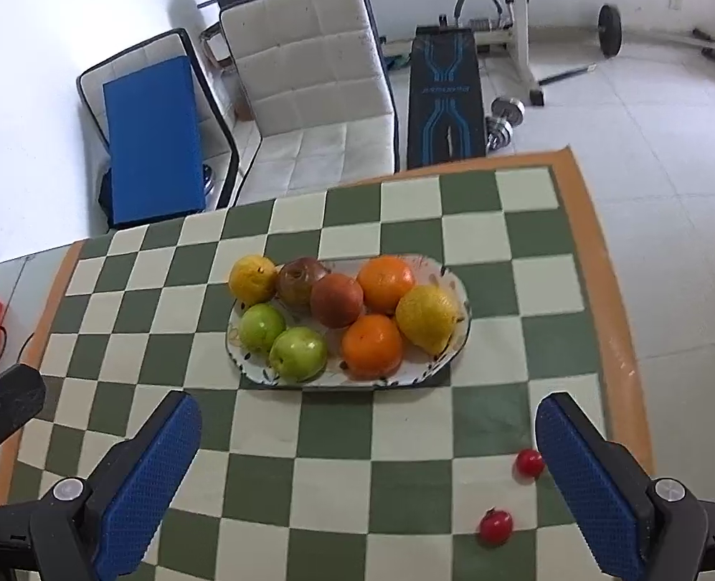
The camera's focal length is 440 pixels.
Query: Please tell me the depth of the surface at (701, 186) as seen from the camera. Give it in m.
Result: 1.287 meters
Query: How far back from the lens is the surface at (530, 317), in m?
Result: 0.452 meters
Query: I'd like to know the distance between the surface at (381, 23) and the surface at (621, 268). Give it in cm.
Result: 165.8 centimeters
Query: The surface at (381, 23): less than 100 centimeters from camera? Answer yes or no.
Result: no
